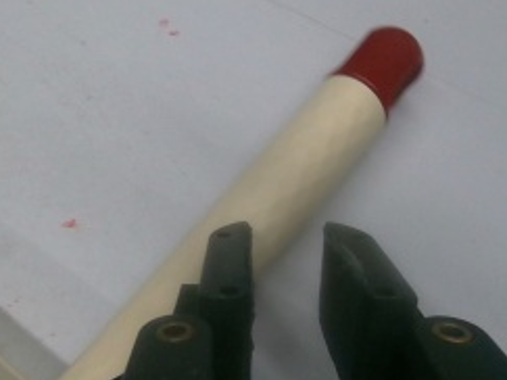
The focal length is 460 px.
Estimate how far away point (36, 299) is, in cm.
12.5
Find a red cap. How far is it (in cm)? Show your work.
Position in the image: (384, 65)
Edges: (360, 43), (408, 84)
Span in pixels = √((408 - 360)² + (84 - 43)²) = 63 px
True span ≈ 2.0 cm
Depth = focal length · true span / span in pixels = 460 · 2.0 / 63 = 14.6 cm
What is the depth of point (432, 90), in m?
0.160
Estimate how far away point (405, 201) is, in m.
0.143
